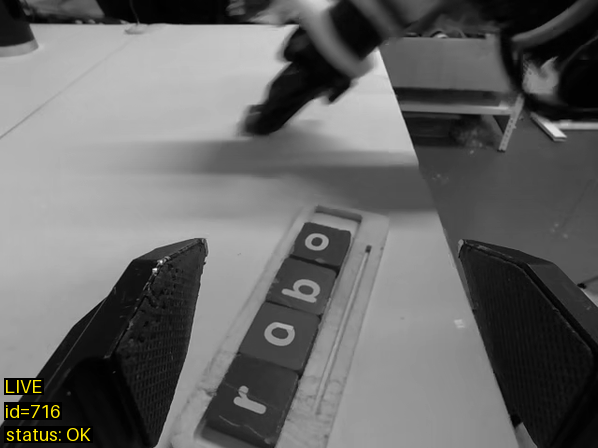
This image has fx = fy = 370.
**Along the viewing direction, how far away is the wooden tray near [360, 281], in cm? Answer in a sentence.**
From where the picture was taken, the wooden tray near [360, 281] is about 21.1 cm away.

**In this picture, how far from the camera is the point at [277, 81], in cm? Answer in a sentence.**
The distance from the camera to the point at [277, 81] is 30.8 cm.

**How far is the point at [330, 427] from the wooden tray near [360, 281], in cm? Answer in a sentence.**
As the crow flies, the point at [330, 427] to the wooden tray near [360, 281] is 8.3 cm.

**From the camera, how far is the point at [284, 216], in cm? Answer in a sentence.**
The point at [284, 216] sits 25.8 cm from the camera.

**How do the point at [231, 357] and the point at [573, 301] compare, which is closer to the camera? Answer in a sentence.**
Checking the point at [231, 357] against the point at [573, 301], the one with less depth is the point at [573, 301].

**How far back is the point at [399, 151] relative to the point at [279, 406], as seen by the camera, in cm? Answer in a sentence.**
The point at [399, 151] is more remote from the camera than the point at [279, 406] by 17.7 cm.

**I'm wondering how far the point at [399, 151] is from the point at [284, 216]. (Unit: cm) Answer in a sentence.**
The point at [284, 216] and the point at [399, 151] sit about 13.5 cm from each other.

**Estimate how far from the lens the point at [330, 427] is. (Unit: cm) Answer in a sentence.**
The camera sees the point at [330, 427] at a depth of 15.0 cm.

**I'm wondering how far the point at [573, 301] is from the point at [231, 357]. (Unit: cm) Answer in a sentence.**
Measured in 3D, the distance from the point at [231, 357] to the point at [573, 301] is 14.3 cm.

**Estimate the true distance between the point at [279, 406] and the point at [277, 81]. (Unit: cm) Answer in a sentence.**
The distance from the point at [279, 406] to the point at [277, 81] is 25.2 cm.

